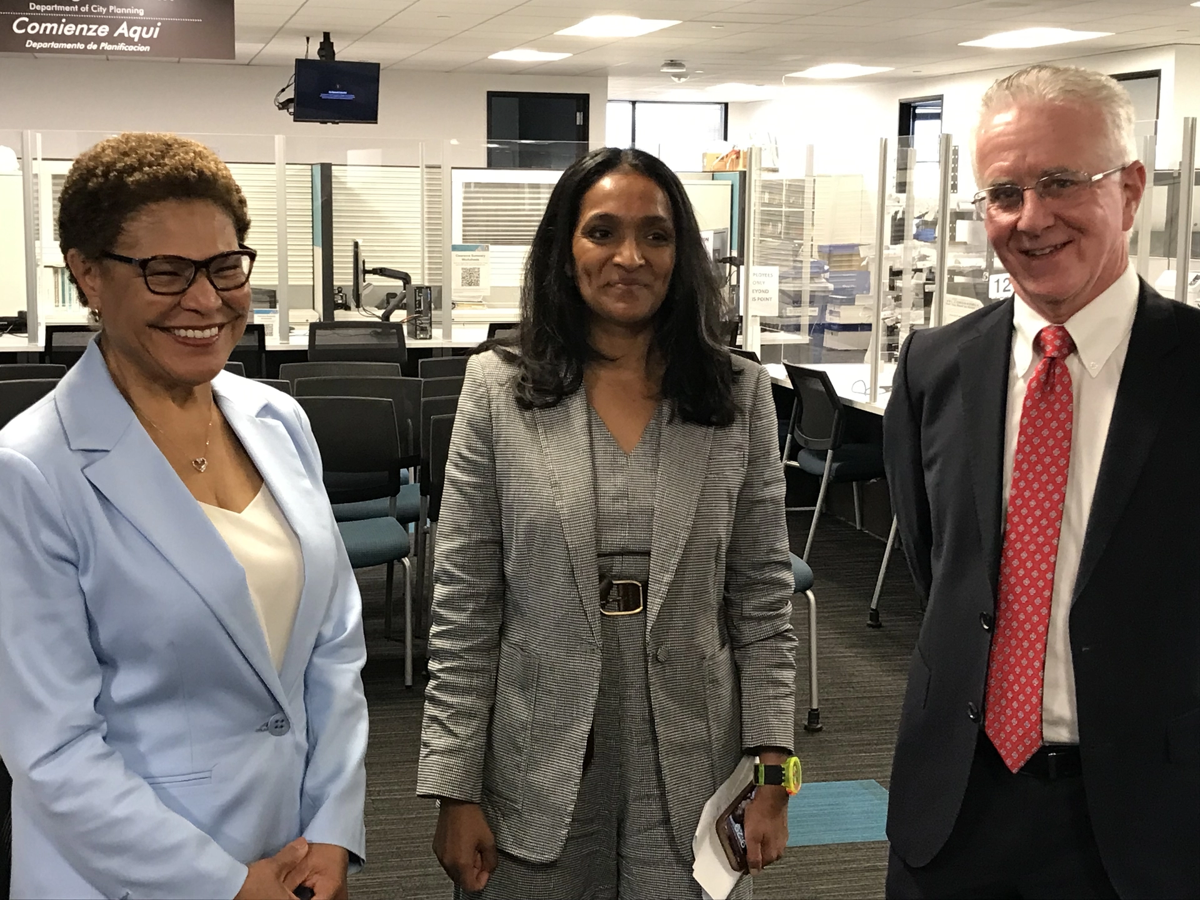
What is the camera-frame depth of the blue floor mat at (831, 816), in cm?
342.4
